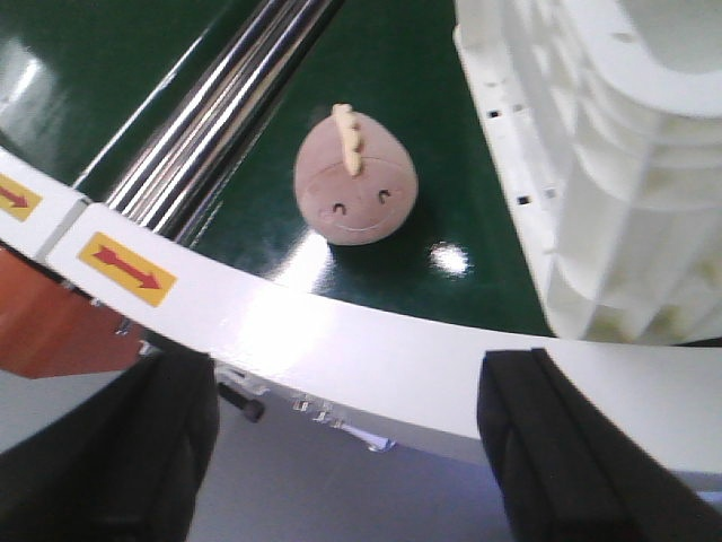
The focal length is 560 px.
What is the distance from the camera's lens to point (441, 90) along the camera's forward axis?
450mm

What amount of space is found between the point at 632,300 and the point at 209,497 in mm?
1087

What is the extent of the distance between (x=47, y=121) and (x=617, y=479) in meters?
0.589

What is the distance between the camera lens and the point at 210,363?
10.6 cm

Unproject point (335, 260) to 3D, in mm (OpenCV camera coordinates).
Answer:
(-9, 8, 398)

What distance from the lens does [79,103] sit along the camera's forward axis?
1.779ft

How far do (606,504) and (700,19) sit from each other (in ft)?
1.321

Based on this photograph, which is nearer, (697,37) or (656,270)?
(656,270)

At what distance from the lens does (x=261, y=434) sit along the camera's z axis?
1164 millimetres

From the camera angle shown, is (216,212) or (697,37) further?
(216,212)

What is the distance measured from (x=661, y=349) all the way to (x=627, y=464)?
0.249m

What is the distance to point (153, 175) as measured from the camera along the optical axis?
486 mm

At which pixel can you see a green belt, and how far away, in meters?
[371, 44], 0.495 meters

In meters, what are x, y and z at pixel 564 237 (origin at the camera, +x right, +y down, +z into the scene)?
(0.097, -0.005, 0.251)

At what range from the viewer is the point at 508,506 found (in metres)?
0.093

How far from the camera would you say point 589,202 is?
8.34 inches

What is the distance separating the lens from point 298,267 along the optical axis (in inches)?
15.90

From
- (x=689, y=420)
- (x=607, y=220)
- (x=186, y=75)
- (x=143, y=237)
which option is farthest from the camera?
(x=186, y=75)
